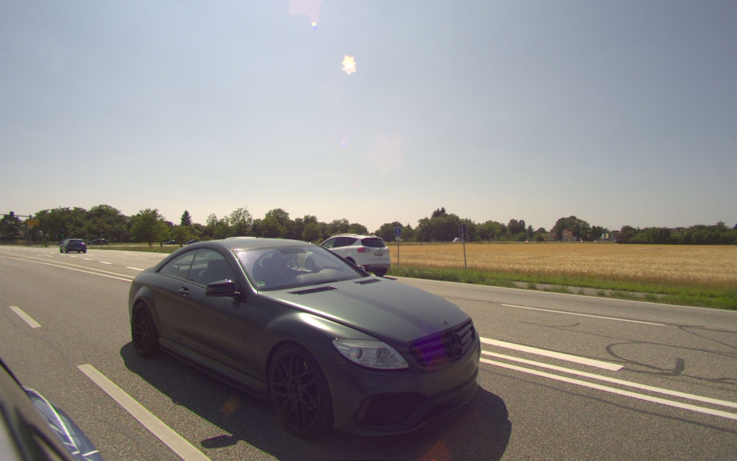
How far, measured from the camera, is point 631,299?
35.6 feet

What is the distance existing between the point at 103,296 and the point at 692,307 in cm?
1438

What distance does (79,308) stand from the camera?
26.7ft

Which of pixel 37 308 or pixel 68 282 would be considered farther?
pixel 68 282

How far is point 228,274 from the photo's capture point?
18.2ft

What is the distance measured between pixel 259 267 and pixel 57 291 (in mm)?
9396

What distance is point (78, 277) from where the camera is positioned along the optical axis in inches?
577

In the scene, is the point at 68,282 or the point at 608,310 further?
the point at 68,282

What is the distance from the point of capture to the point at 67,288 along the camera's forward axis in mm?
11443

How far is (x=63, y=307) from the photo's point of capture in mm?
8253

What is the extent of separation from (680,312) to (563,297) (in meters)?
2.61

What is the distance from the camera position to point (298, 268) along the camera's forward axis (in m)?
5.29

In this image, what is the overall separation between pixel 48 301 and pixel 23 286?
458 cm

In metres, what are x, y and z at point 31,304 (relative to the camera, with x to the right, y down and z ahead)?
(-7.64, 1.67, 8.82)

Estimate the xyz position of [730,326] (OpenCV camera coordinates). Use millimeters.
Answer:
(6423, 1646, 6694)

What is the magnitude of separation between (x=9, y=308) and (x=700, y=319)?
1420cm

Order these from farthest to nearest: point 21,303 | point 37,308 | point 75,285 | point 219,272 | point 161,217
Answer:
1. point 161,217
2. point 75,285
3. point 21,303
4. point 37,308
5. point 219,272

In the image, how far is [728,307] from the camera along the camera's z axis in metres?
9.20

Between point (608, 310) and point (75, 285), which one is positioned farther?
point (75, 285)

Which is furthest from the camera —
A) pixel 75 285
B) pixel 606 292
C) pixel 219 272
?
pixel 606 292

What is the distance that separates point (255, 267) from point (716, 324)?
8.05 m

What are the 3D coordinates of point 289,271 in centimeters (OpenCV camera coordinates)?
(-102, 57, 531)

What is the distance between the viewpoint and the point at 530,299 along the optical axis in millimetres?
9723
